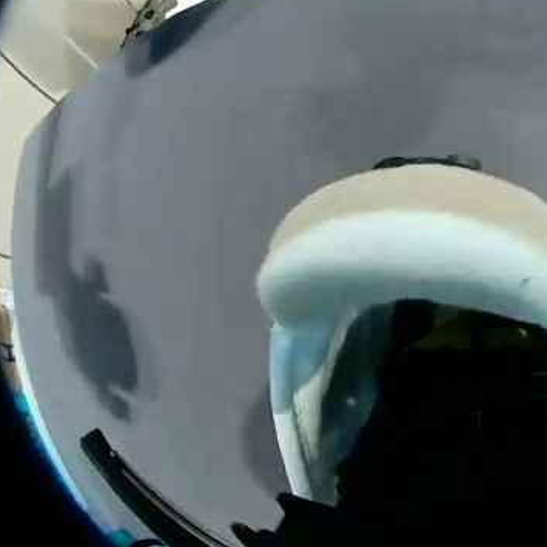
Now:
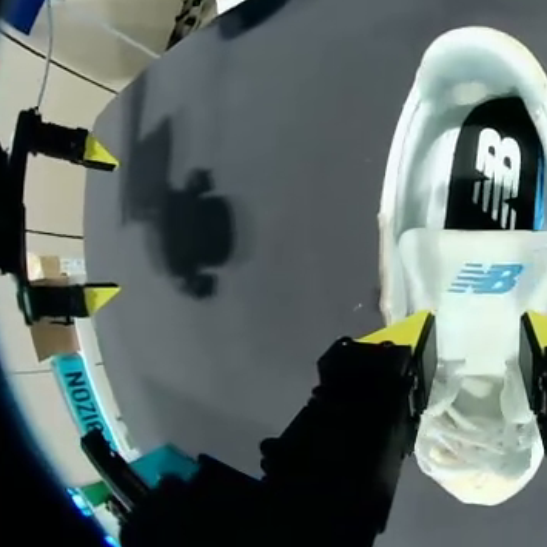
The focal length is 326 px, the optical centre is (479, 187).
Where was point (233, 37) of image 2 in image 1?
[136, 74]
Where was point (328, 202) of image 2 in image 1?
[241, 356]
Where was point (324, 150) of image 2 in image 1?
[225, 276]
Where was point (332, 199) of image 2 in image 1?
[244, 353]
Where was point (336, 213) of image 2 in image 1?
[253, 374]
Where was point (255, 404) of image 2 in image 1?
out of view
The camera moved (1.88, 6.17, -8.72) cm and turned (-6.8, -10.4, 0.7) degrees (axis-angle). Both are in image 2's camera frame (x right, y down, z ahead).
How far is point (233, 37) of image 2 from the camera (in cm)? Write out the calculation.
In image 1: (136, 74)
Lens distortion: too large to triangulate
Estimated depth ~ 27.6 cm
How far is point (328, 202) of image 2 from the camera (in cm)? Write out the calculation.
In image 1: (241, 356)
Lens distortion: too large to triangulate
Estimated depth ~ 23.5 cm
